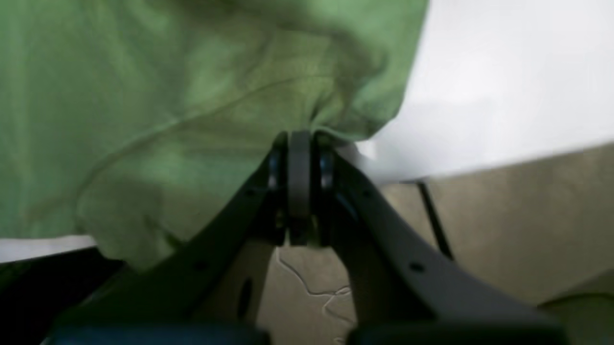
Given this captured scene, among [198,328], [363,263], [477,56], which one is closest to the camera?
[198,328]

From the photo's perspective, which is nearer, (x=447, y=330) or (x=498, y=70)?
(x=447, y=330)

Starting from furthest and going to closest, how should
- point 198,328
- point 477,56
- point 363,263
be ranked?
point 477,56
point 363,263
point 198,328

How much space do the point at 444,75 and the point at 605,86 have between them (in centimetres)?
5.9

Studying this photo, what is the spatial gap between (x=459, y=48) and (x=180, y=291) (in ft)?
0.422

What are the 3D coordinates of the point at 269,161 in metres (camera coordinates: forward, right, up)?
(0.094, -0.014, 0.004)

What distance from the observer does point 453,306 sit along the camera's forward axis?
0.157 feet

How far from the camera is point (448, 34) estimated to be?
4.22 inches

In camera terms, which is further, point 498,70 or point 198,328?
point 498,70

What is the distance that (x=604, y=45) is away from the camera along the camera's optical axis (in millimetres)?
96

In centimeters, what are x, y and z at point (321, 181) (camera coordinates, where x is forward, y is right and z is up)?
(9.1, 0.5, -0.3)

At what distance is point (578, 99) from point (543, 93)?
13 millimetres

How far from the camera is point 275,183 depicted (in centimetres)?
8.9

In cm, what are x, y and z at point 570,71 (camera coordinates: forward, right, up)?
(10.2, 10.4, 4.0)

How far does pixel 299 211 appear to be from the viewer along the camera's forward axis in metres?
0.091

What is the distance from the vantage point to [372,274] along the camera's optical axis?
6.8 centimetres

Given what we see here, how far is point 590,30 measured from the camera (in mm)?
96

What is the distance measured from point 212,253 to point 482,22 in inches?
5.00

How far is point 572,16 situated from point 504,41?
0.022 meters

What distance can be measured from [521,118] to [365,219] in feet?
0.314

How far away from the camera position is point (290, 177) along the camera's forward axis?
8.9cm

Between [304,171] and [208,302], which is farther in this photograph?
[304,171]

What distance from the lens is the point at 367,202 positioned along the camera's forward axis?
3.11 inches
